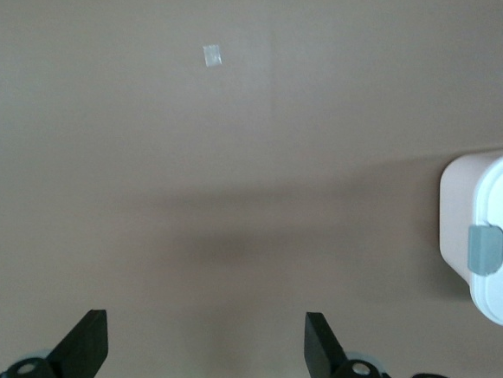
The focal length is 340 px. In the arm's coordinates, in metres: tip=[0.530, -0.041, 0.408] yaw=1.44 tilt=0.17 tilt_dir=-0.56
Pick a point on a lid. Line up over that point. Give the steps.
Lid: at (486, 232)
Spot straight below the gripper: (240, 169)
Error right in the image ≈ 0.311 m
Error up in the image ≈ -0.053 m
Image right, in the arm's axes = (cos(yaw), sin(yaw)) = (cos(1.44), sin(1.44)) = (0.130, 0.991)
Image up, in the arm's axes = (-sin(yaw), cos(yaw)) = (-0.991, 0.130)
Move = error right * image right + error up * image up = 0.311 * (0.130, 0.991) + (-0.053) * (-0.991, 0.130) = (0.093, 0.301) m
Target = tip + move = (0.530, -0.041) + (0.093, 0.301) = (0.623, 0.260) m
Length of the move = sqrt(0.093^2 + 0.301^2) = 0.315 m
Already lined up (within 0.02 m)? 0.315 >= 0.02, so no
